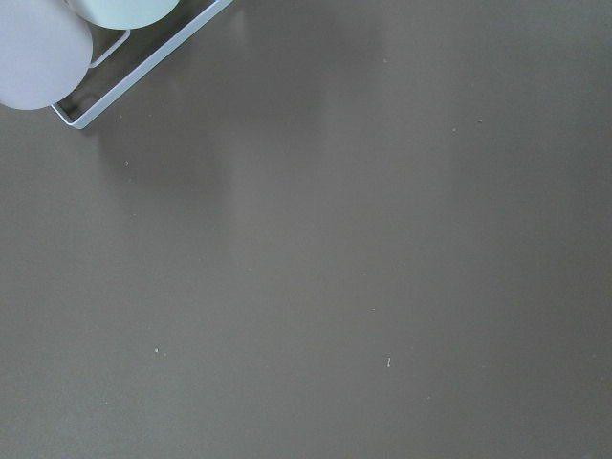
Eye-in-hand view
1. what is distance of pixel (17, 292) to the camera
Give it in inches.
14.0 inches
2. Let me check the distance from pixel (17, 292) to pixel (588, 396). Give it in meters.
0.466 meters
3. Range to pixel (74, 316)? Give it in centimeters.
35.7 centimeters
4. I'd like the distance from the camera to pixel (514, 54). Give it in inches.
14.1 inches
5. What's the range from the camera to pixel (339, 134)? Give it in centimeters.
35.7 centimeters
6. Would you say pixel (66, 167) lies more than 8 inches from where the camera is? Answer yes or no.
yes
